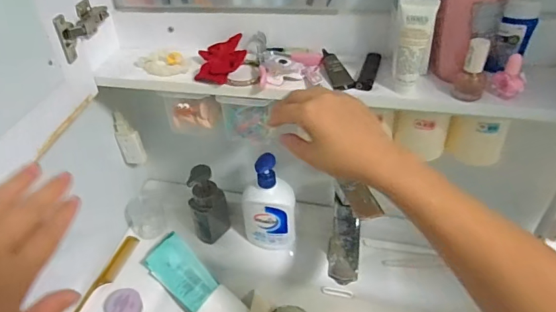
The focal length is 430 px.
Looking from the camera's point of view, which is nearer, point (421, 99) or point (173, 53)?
point (421, 99)

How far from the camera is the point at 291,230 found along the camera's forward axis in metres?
0.746

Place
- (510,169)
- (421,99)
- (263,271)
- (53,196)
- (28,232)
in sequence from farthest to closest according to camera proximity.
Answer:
(263,271), (510,169), (421,99), (53,196), (28,232)

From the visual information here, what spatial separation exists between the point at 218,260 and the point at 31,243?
579 millimetres

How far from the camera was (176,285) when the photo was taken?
2.389 ft

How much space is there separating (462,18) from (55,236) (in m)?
0.451

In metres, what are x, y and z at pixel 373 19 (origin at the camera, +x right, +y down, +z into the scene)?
(0.120, -0.175, 0.554)

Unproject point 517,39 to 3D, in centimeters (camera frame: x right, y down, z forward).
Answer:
(26.5, -13.2, 50.7)

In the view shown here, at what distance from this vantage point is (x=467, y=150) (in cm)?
58.3

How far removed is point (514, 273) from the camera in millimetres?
296

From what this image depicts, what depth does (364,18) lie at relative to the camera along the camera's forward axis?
554 millimetres

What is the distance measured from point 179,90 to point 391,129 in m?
0.289

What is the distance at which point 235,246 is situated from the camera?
2.631 feet

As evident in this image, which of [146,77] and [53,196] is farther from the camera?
[146,77]

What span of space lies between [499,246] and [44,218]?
295 mm

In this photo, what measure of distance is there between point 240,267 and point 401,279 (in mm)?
277

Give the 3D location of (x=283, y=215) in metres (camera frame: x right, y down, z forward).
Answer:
(0.006, 0.098, 0.717)

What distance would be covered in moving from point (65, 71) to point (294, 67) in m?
0.289

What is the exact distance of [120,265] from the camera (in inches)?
29.31

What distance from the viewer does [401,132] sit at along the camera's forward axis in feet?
1.936

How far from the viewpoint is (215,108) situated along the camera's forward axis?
59.8 centimetres

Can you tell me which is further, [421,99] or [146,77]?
[146,77]

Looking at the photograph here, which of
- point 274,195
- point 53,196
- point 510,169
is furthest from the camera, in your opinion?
point 274,195
